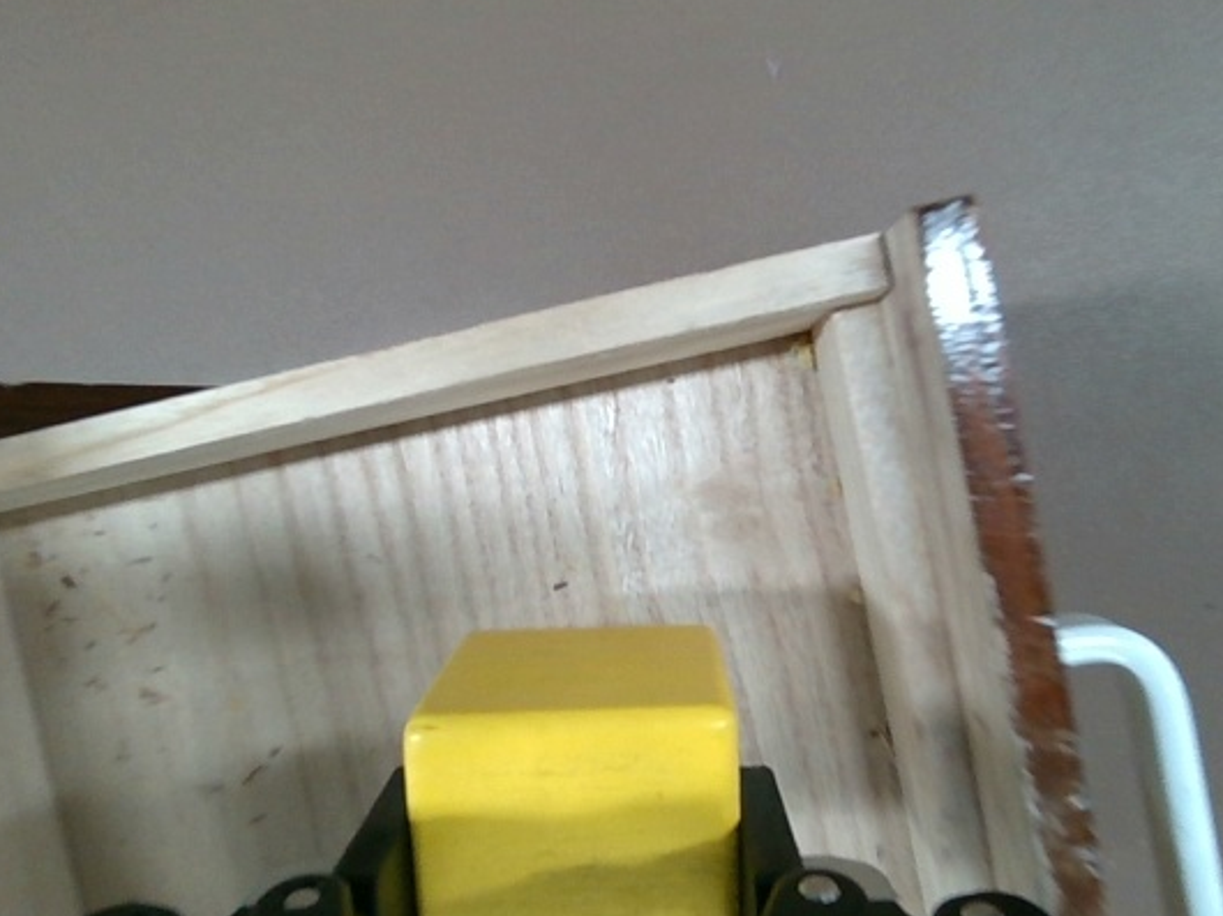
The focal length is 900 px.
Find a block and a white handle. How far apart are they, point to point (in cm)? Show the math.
Block: pixel (573, 815), depth ≈ 13.5 cm
White handle: pixel (1168, 783), depth ≈ 17.6 cm
Offset across the image ≈ 11.5 cm
Depth offset = 17.6 - 13.5 = 4.1 cm
Distance = √(offset across the image² + depth offset²) = √(11.5² + 4.1²) = 12.2 cm
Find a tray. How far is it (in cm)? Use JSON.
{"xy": [476, 538], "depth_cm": 20.7}
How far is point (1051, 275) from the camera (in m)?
0.287
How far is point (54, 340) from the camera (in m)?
0.350
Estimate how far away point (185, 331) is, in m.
0.340
